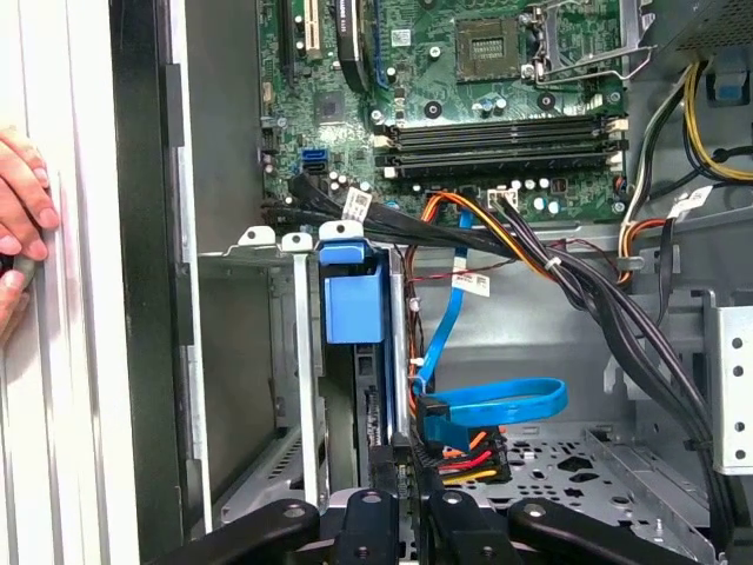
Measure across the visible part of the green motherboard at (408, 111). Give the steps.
Real size ≈ 24.3 cm
Opposite edges: (262, 111), (624, 111)
Apparent size = 624 - 262 = 362 px
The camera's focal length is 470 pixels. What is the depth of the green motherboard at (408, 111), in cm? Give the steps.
Depth = focal length · real size / apparent size = 470 · 24.3 / 362 = 31.5 cm
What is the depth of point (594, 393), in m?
0.327
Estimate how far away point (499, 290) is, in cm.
33.3
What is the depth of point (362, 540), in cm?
9.3
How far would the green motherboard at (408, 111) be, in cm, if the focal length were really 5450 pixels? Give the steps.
Depth = focal length · real size / apparent size = 5450 · 24.3 / 362 = 365.8 cm
